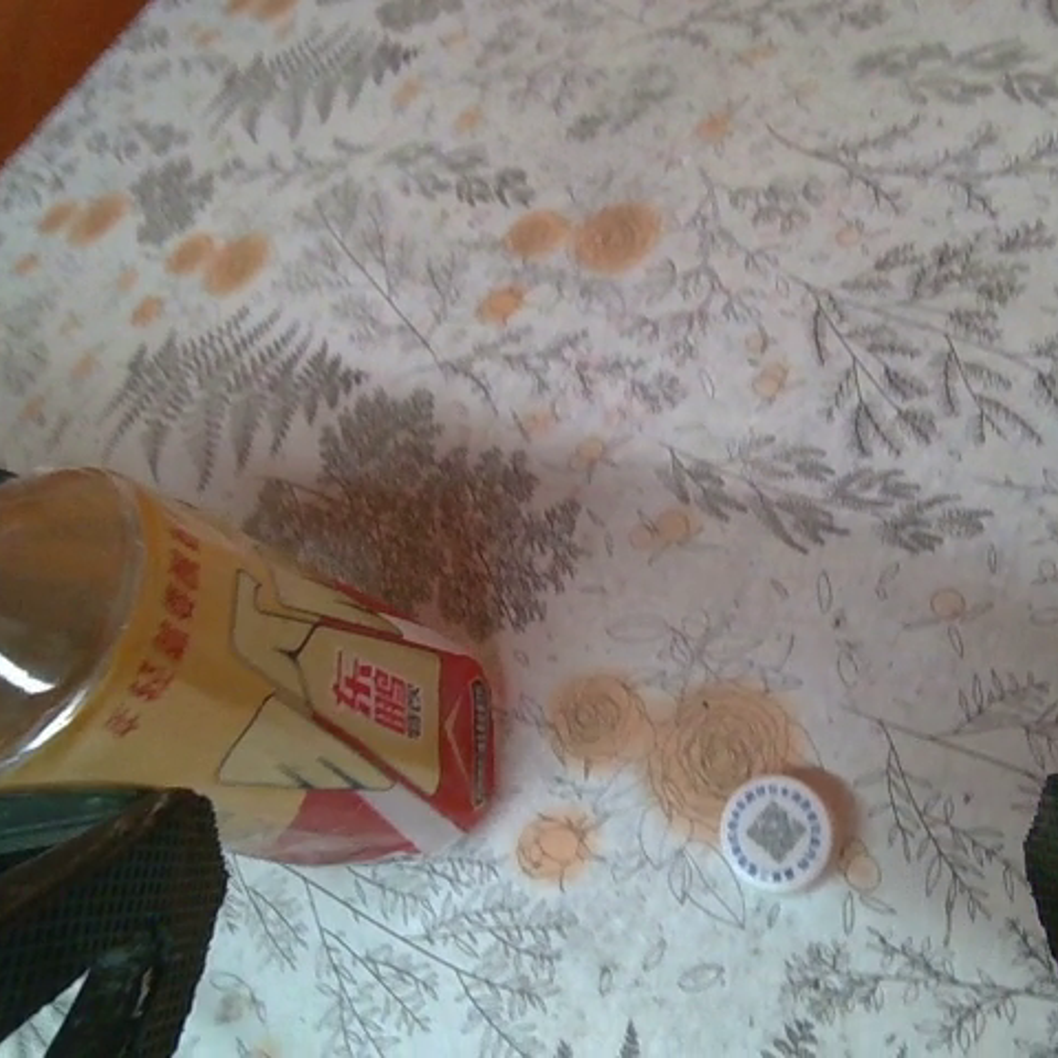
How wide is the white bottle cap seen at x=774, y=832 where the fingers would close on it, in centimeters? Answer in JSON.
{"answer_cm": 2.8}
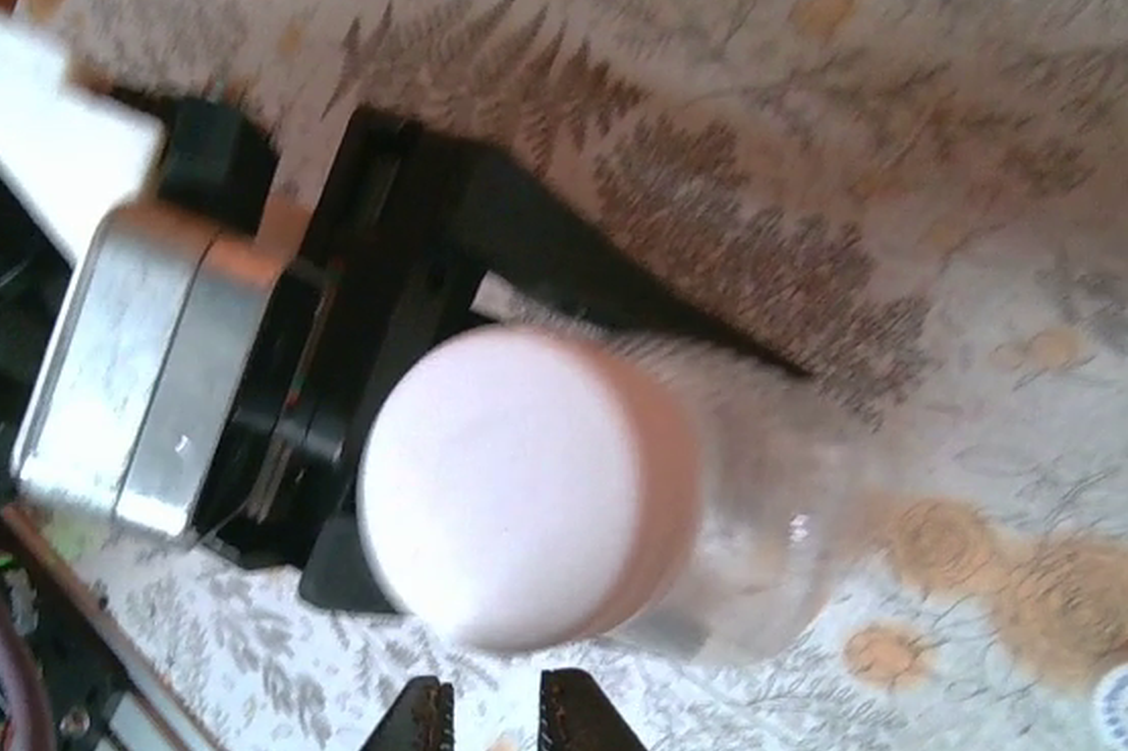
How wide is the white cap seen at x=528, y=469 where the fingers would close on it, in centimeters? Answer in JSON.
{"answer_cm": 4.1}
